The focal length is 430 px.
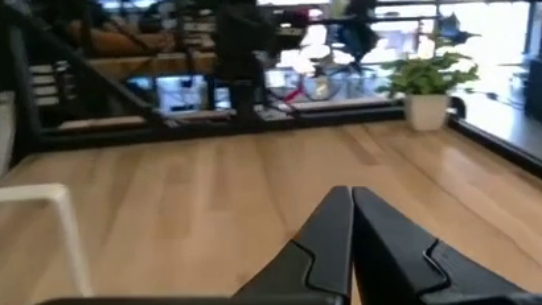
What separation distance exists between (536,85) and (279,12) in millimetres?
3446

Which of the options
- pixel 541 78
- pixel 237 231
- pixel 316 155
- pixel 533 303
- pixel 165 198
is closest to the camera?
pixel 533 303

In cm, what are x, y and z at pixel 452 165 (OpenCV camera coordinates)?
(26.5, 1.9, 60.3)

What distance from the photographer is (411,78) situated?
0.706 meters

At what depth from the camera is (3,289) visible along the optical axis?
0.412 m

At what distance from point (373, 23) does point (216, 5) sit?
151.59 inches

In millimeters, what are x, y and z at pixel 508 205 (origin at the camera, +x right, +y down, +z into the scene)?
(281, 63, 483)

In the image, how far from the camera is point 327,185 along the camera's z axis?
0.571 m

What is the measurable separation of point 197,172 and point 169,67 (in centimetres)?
118.5

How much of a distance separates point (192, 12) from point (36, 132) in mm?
347

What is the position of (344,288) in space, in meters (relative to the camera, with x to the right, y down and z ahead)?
(0.011, 0.019, 0.061)

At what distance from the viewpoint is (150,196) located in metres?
0.578

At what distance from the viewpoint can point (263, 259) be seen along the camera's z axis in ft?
1.390

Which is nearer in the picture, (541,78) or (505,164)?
(505,164)

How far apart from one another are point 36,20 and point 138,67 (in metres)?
1.036

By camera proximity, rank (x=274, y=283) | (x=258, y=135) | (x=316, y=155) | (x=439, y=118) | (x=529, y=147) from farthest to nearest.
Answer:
(x=529, y=147) → (x=258, y=135) → (x=439, y=118) → (x=316, y=155) → (x=274, y=283)

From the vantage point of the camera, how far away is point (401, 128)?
0.777 metres

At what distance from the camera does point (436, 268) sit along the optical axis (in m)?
0.064

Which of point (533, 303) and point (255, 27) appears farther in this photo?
point (255, 27)

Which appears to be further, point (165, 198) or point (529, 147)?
point (529, 147)

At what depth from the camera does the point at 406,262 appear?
68mm

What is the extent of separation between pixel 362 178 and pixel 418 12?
4.303 metres

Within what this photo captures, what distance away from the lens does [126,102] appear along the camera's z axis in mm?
754
